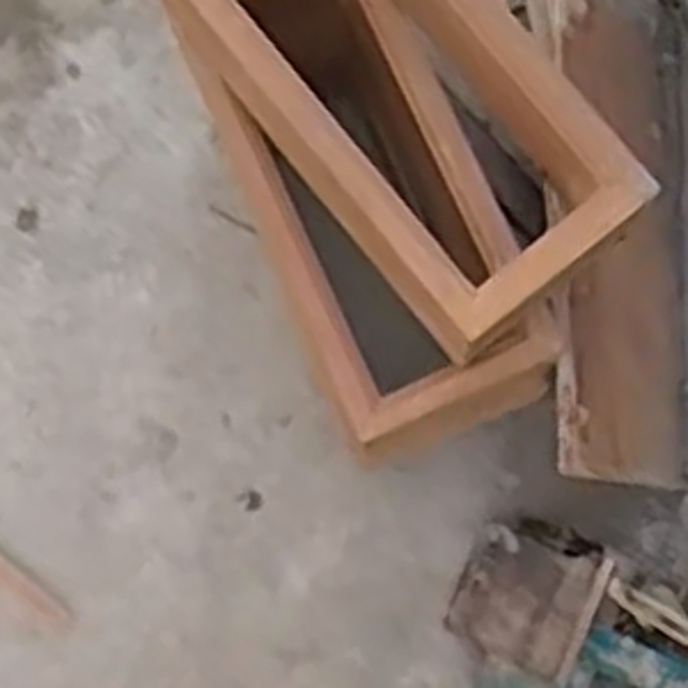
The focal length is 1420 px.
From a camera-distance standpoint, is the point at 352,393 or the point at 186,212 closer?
the point at 352,393

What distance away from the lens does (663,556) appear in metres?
1.200

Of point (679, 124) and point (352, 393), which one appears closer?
point (352, 393)

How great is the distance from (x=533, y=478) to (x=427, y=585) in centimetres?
13.0

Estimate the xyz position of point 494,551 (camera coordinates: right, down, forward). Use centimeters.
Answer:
(12.7, 17.5, 119.3)

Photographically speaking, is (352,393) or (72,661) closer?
(352,393)

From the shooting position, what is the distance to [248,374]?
1263mm

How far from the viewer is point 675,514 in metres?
1.199

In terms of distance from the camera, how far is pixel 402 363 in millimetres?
979

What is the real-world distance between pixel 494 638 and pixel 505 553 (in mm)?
75

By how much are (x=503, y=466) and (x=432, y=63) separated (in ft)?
1.284

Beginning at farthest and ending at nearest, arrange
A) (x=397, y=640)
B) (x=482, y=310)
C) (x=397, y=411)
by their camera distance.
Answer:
(x=397, y=640) → (x=397, y=411) → (x=482, y=310)

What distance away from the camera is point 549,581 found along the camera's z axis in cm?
112.0

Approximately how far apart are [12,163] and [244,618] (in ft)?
1.502

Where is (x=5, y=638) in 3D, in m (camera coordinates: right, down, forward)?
(-0.292, 0.255, 1.233)

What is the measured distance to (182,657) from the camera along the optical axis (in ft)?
4.031

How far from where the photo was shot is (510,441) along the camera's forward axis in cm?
119.0

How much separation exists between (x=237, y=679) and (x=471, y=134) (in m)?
0.542

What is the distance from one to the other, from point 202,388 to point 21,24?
384mm

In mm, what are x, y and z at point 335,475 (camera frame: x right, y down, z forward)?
(-7, 115, 1234)

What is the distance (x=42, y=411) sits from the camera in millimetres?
1238

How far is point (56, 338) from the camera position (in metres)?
1.278

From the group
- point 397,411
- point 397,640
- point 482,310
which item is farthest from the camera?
point 397,640
